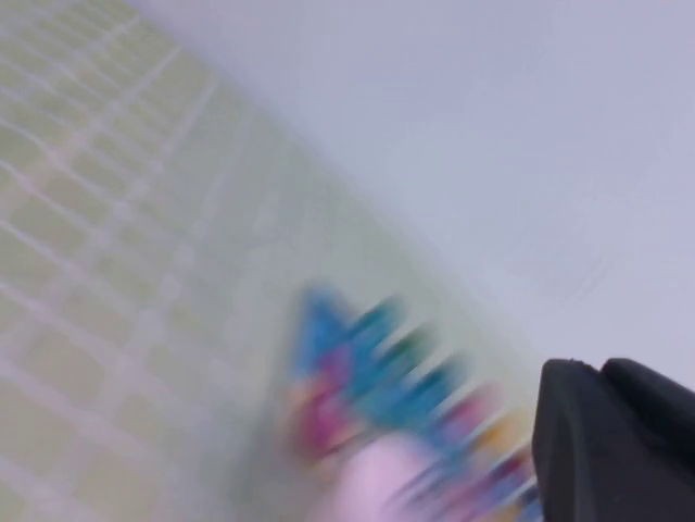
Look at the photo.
The distance between the camera and the spot at pixel (184, 255) comes out to forty-two centimetres.
In camera coordinates, the spot at pixel (234, 372) has a depth of thirty-eight centimetres.
As the crow flies, the spot at pixel (184, 255) to the spot at pixel (243, 51) is thirty-nine centimetres.
Taking depth into account, the spot at pixel (234, 372) and the spot at pixel (630, 27) are fifty-three centimetres apart.
The spot at pixel (243, 51) appears at a camera distance of seventy-three centimetres.
Between the spot at pixel (630, 27) and the spot at pixel (181, 287), the one more in the foreground is the spot at pixel (181, 287).
